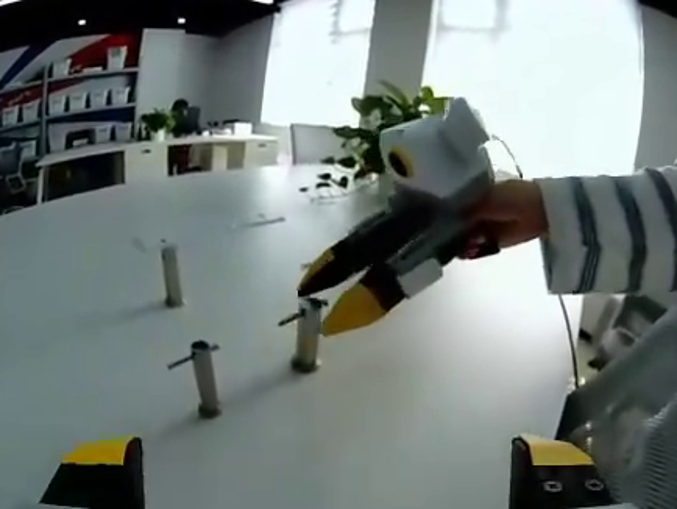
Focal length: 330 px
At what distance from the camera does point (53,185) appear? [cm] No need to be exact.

317 cm.

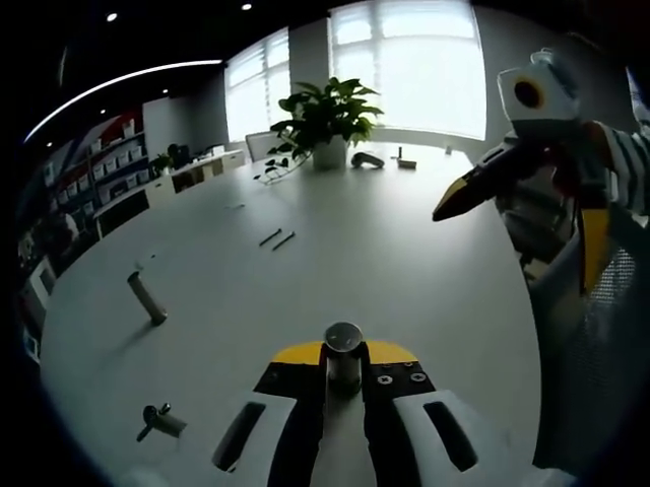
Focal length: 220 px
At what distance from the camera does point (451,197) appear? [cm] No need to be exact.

17 cm.

